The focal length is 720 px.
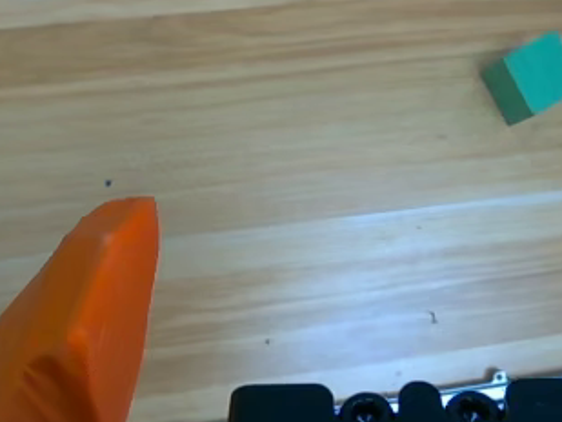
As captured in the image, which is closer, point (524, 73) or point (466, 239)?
point (524, 73)

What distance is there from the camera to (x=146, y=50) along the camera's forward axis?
44.7cm

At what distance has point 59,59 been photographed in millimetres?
443

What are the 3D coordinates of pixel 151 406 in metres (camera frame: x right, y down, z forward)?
(-0.076, 0.116, 0.435)

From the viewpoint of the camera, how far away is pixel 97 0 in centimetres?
44.6

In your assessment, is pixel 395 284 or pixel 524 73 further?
pixel 395 284

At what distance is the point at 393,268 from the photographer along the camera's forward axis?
17.67 inches

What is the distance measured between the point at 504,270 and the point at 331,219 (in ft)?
0.382

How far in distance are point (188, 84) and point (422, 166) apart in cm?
15.7

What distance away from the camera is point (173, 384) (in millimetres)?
436

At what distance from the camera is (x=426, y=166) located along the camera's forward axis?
45.4cm

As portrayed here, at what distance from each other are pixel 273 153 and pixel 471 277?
14.8 centimetres

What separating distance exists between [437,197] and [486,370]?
113mm

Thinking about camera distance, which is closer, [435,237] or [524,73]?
[524,73]

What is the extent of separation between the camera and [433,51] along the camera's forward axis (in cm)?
45.9

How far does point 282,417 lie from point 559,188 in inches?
16.66

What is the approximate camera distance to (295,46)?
45.3 cm

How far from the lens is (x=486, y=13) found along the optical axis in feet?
1.517

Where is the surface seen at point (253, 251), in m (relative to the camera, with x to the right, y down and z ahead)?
(-0.016, 0.025, 0.444)

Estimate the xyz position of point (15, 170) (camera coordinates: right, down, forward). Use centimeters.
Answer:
(-15.8, -2.5, 43.7)

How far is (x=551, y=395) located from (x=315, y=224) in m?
0.369
